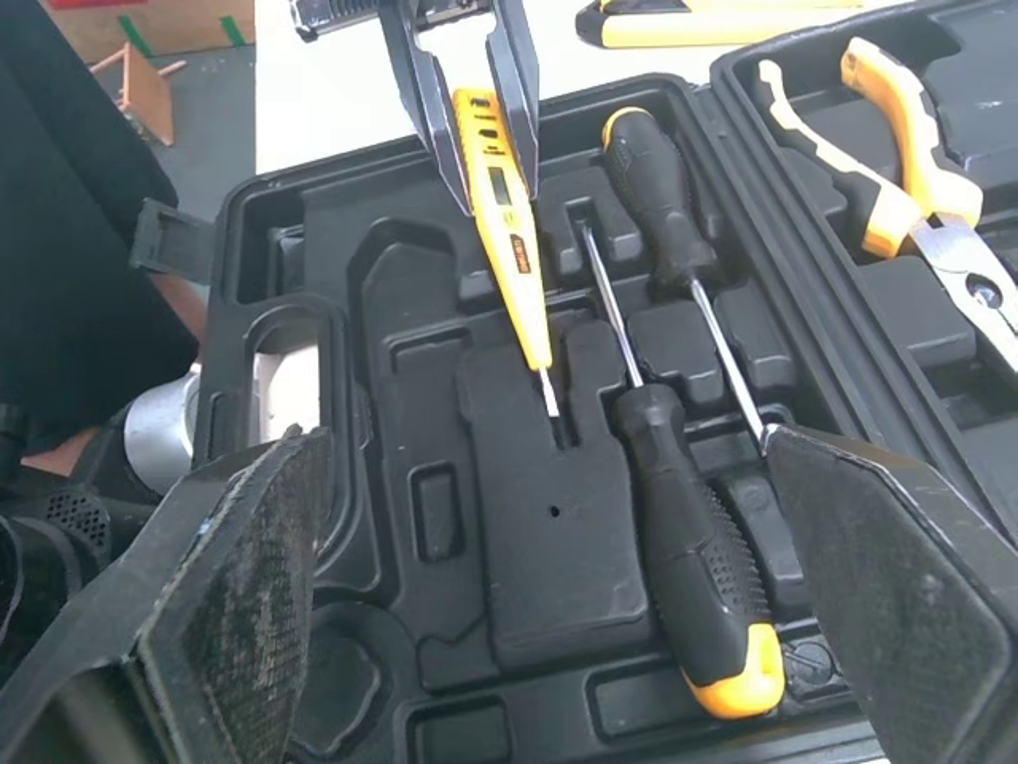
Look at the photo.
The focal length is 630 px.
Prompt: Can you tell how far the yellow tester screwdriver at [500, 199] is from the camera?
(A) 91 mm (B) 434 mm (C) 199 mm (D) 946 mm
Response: C

